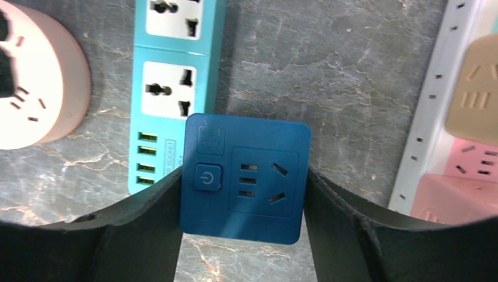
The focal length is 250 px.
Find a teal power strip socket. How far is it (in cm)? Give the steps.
Position in the image: (178, 27)
Edges: (132, 95), (215, 98)
Size in the image = √((215 - 132)² + (98 - 95)²) = 83 px
True size ≈ 5.3 cm
Distance = focal length × true size / size in the image = 250 × 5.3 / 83 = 16.0 cm
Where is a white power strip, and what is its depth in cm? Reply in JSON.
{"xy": [469, 20], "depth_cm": 14.4}
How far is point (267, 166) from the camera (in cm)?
11.7
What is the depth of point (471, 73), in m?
0.14
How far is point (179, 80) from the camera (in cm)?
15.9
